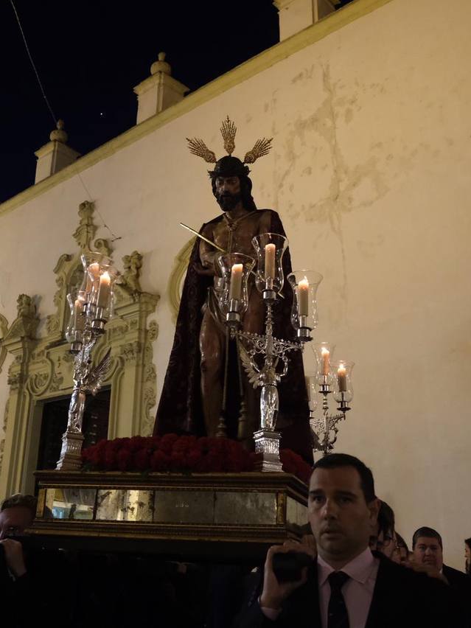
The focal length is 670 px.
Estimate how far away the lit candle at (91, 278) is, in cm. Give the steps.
Opposite edges: (95, 260), (91, 292)
Physical span ≈ 17.1 cm
Span in the image = √((95 − 91)² + (292 − 260)²) = 32 px
Depth = focal length × physical span ÷ span in the image = 670 × 17.1 ÷ 32 = 358.0 cm
